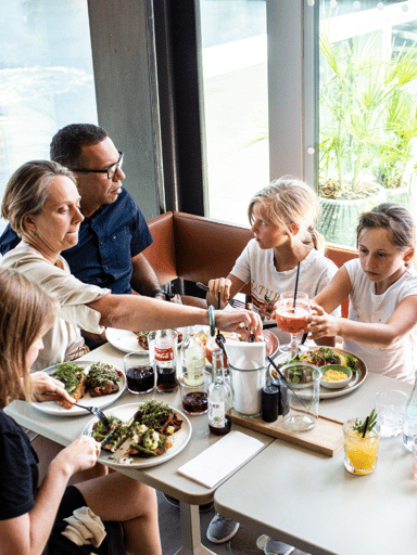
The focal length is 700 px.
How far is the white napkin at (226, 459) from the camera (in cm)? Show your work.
Edges: (193, 481), (250, 436)
Actual size ≈ 18.3 cm
Size in pixels = √((250 − 193)² + (481 − 436)²) = 73 px
Depth = focal length × actual size ÷ size in pixels = 700 × 18.3 ÷ 73 = 175.5 cm
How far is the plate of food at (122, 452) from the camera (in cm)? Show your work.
Edges: (82, 432), (192, 432)
Actual size ≈ 28.9 cm
Size in pixels = 192 − 82 = 110 px
Depth = focal length × actual size ÷ size in pixels = 700 × 28.9 ÷ 110 = 183.9 cm
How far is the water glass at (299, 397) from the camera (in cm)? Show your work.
Edges: (300, 362), (303, 432)
Actual size ≈ 18.9 cm
Size in pixels = √((303 − 300)² + (432 − 362)²) = 70 px
Depth = focal length × actual size ÷ size in pixels = 700 × 18.9 ÷ 70 = 189.0 cm
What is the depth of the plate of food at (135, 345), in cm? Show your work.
Edges: (105, 336), (183, 336)
Actual size ≈ 26.5 cm
Size in pixels = 183 − 105 = 78 px
Depth = focal length × actual size ÷ size in pixels = 700 × 26.5 ÷ 78 = 237.8 cm
